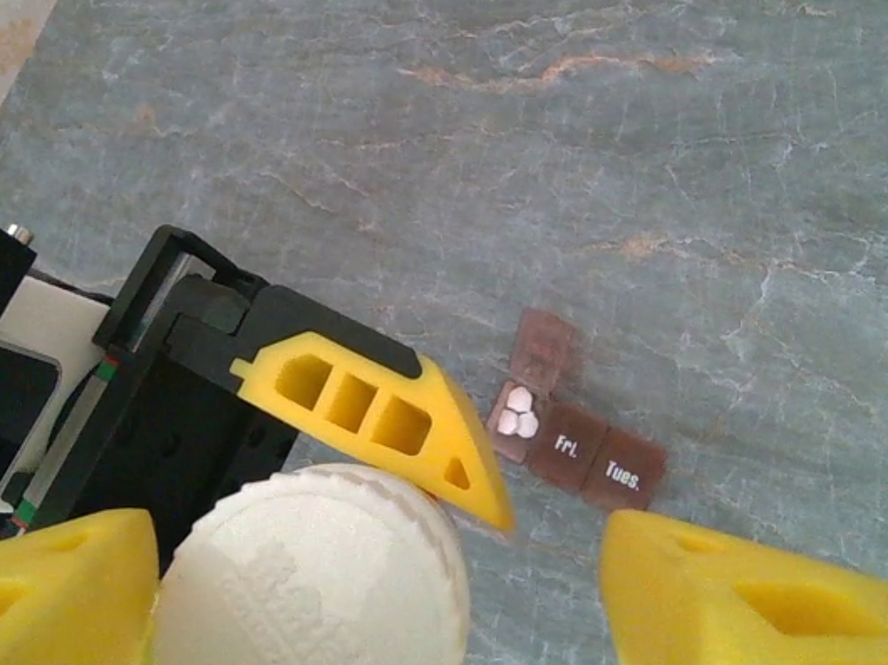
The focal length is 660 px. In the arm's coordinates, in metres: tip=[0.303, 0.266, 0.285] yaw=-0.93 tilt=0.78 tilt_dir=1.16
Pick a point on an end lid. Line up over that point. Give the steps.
End lid: at (547, 352)
Going straight down, the gripper lands at: (379, 540)
Offset right in the image ~ -0.023 m, ignoring height (the point only appears right of the landing spot because of the viewpoint)
Offset up in the image ~ 0.052 m
Image right, in the arm's axes = (cos(yaw), sin(yaw)) = (cos(-0.93), sin(-0.93)) = (0.598, -0.802)
Image up, in the arm's axes = (-sin(yaw), cos(yaw)) = (0.802, 0.598)
Move = offset right * image right + offset up * image up = -0.023 * (0.598, -0.802) + 0.052 * (0.802, 0.598) = (0.028, 0.050) m
Goal = tip + move = (0.303, 0.266) + (0.028, 0.050) = (0.331, 0.316) m
Distance to move = sqrt(0.028**2 + 0.050**2) = 0.057 m
Lined up before the move (within 0.02 m)? 0.057 >= 0.02, so no
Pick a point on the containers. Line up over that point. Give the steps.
Containers: at (580, 438)
Going straight down, the gripper lands at: (379, 540)
Offset right in the image ~ -0.010 m, ignoring height (the point only appears right of the landing spot because of the viewpoint)
Offset up in the image ~ 0.011 m
Image right, in the arm's axes = (cos(yaw), sin(yaw)) = (cos(-0.93), sin(-0.93)) = (0.598, -0.802)
Image up, in the arm's axes = (-sin(yaw), cos(yaw)) = (0.802, 0.598)
Move = offset right * image right + offset up * image up = -0.010 * (0.598, -0.802) + 0.011 * (0.802, 0.598) = (0.003, 0.015) m
Goal = tip + move = (0.303, 0.266) + (0.003, 0.015) = (0.306, 0.281) m
Distance to move = sqrt(0.003**2 + 0.015**2) = 0.015 m
Lined up before the move (within 0.02 m)? 0.015 < 0.02, so yes
